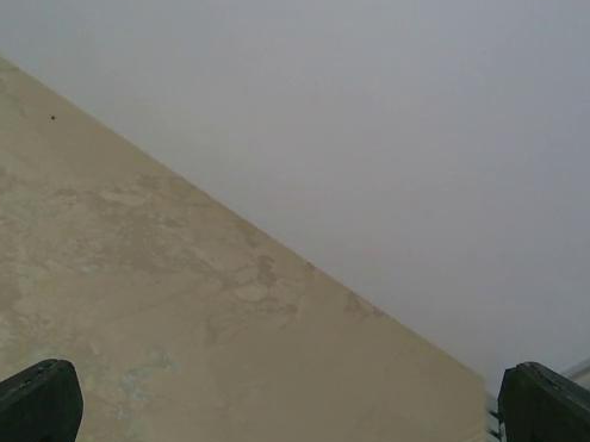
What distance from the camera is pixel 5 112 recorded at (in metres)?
0.517

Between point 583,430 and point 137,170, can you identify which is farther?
point 137,170

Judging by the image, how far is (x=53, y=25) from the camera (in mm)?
530

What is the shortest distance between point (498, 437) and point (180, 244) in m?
0.456

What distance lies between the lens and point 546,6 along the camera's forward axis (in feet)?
1.261

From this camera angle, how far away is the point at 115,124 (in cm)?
58.1

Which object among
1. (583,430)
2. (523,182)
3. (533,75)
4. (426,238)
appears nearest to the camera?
(583,430)

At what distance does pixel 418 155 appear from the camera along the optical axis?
19.21 inches

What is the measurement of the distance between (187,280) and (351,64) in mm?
275

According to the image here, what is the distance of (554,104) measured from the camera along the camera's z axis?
42.3 centimetres

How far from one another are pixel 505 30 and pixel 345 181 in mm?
215

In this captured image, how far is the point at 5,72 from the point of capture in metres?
0.559

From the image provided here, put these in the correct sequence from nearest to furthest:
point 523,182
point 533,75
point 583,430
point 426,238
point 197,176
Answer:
1. point 583,430
2. point 533,75
3. point 523,182
4. point 426,238
5. point 197,176

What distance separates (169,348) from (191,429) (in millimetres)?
76

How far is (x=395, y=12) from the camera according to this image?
0.420 m

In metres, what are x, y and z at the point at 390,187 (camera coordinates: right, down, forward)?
(0.105, -0.037, 0.519)

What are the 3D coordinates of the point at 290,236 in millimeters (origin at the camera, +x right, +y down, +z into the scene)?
(-6, 20, 597)

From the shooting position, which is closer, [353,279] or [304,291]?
[304,291]

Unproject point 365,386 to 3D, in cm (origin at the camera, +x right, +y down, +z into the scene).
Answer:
(7.8, 18.4, 51.6)

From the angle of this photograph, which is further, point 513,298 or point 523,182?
point 513,298

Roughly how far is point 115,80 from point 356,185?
1.015ft

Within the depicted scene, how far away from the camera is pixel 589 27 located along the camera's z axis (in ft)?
1.259

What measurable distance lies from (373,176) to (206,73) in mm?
214
